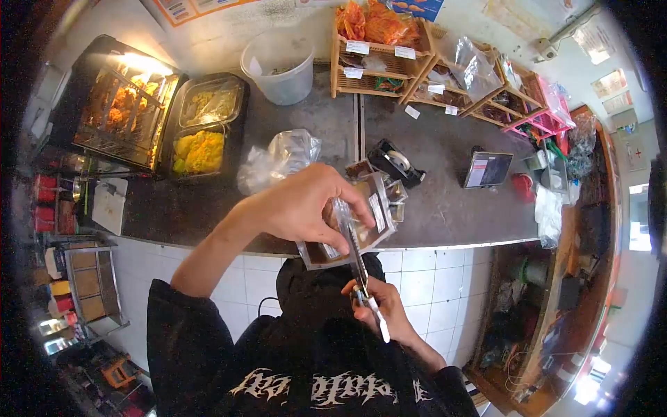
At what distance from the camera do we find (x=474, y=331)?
1488mm

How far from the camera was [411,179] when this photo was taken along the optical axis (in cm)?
70.2

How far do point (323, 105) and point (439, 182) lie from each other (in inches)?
20.86

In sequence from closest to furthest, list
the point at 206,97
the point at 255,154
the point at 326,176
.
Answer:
the point at 326,176 → the point at 255,154 → the point at 206,97

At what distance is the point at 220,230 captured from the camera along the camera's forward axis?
204mm

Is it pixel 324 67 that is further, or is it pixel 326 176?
pixel 324 67

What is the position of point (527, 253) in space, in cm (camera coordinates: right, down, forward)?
(162.7, 40.3, 128.7)

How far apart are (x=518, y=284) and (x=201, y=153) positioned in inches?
94.15

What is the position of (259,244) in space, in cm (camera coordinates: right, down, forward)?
(-10.5, 4.9, 26.5)

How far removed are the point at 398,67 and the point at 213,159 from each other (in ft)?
2.420

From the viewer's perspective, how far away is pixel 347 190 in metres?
0.216

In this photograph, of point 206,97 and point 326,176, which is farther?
point 206,97

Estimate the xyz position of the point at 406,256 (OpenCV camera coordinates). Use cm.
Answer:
(51.3, 37.8, 155.3)

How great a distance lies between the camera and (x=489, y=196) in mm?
763

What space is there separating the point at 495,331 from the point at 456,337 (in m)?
0.427

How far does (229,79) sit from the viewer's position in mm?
679

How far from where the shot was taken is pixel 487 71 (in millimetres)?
424

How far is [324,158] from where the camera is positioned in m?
0.720

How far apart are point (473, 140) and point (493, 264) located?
1277mm

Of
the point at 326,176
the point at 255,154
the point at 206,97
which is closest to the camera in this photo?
the point at 326,176

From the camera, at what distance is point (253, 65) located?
606 mm

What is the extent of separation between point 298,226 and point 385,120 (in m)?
0.715
